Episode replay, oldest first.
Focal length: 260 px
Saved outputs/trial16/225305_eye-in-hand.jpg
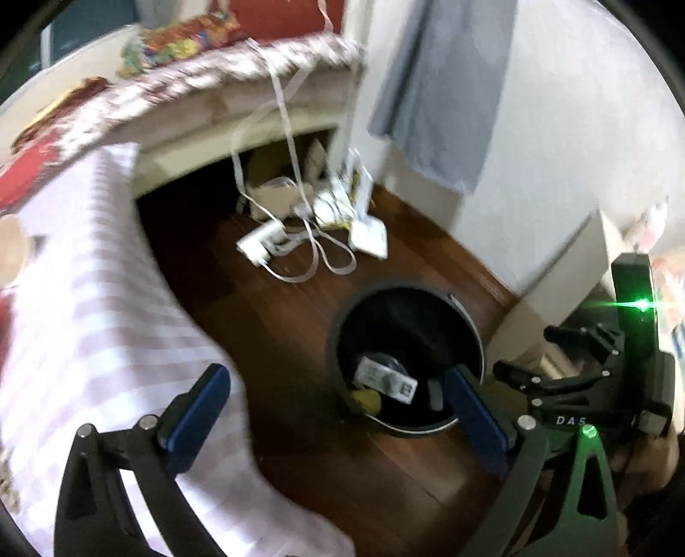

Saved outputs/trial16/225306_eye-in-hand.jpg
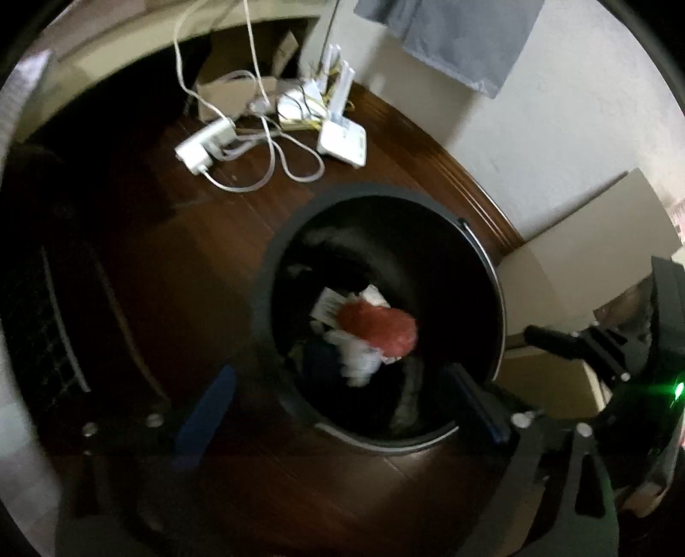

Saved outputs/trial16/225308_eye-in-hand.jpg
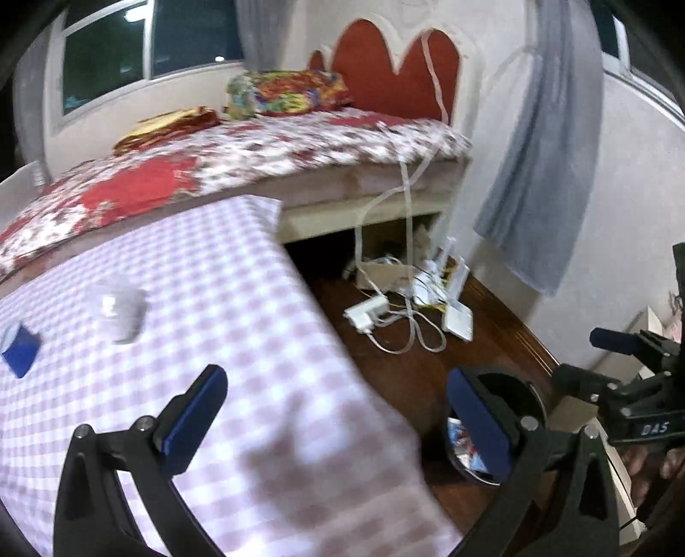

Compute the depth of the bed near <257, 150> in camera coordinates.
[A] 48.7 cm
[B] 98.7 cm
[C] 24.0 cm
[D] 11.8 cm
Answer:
[A]
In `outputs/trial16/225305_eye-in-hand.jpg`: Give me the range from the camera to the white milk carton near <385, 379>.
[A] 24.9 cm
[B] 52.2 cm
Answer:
[B]
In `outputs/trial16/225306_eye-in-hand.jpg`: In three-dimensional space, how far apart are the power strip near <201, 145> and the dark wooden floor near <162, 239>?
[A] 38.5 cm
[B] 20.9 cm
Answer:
[B]
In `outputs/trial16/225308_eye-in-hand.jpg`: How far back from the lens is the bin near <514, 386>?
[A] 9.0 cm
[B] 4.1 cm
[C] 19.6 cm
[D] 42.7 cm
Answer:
[D]
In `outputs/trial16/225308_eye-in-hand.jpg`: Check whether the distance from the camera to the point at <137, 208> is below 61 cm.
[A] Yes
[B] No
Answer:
[A]
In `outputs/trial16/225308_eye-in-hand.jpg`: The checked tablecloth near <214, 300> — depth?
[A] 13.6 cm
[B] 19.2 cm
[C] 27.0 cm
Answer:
[C]
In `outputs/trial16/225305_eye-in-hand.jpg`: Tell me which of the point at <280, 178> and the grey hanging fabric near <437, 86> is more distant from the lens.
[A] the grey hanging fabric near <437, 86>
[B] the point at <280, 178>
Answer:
[B]
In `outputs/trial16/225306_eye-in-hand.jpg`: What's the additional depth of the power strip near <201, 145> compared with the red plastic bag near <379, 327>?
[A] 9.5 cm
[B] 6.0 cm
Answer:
[A]
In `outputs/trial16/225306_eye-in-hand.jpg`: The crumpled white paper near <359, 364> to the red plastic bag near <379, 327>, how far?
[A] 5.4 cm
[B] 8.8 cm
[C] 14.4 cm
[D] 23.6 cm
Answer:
[A]
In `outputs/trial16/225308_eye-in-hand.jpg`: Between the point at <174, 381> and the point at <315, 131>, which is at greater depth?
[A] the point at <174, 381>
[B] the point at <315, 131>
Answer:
[B]
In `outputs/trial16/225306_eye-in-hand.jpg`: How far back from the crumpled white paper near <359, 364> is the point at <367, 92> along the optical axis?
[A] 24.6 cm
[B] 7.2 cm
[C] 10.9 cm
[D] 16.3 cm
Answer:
[A]
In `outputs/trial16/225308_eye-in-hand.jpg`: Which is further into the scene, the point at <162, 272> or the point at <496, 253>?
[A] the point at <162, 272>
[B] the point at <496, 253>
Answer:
[B]
